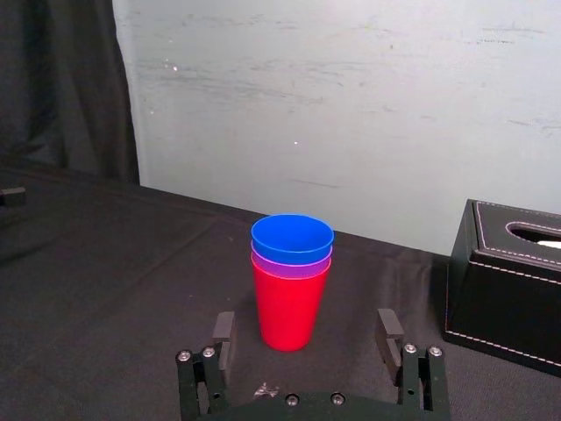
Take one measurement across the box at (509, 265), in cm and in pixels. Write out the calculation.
Real size ≈ 14.7 cm
Opposite edges: (500, 357), (515, 207)
Apparent size = √((515 - 500)² + (357 - 207)²) = 151 px
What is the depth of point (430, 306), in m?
0.354
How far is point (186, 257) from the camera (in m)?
0.414
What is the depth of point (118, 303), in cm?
33.5
